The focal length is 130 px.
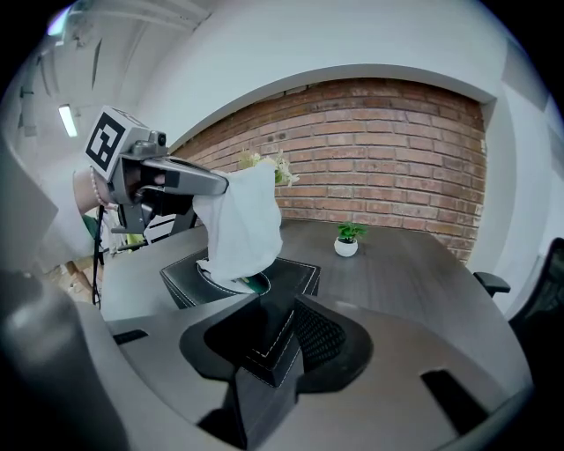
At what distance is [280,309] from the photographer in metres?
0.121

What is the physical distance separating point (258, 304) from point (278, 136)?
74.9 centimetres

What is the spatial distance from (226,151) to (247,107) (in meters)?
0.314

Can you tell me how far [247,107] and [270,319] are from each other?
3.194 ft

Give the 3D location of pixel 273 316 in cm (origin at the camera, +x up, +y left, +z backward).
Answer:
(-8.4, 0.5, -11.5)

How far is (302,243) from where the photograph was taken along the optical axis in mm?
441

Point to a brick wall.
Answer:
(397,158)

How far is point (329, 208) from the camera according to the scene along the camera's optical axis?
0.624 meters

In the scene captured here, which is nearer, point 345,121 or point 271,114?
point 345,121

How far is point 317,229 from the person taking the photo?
0.558m

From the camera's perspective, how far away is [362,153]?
0.475m

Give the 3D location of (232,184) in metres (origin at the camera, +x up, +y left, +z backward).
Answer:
(0.058, 0.061, -0.162)

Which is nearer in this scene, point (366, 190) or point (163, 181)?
point (163, 181)

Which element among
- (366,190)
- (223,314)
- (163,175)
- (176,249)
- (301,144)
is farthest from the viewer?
(301,144)

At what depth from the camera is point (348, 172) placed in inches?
20.89

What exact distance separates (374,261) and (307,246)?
0.674 feet

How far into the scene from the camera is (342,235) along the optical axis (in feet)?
1.047

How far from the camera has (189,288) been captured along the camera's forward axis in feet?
0.441
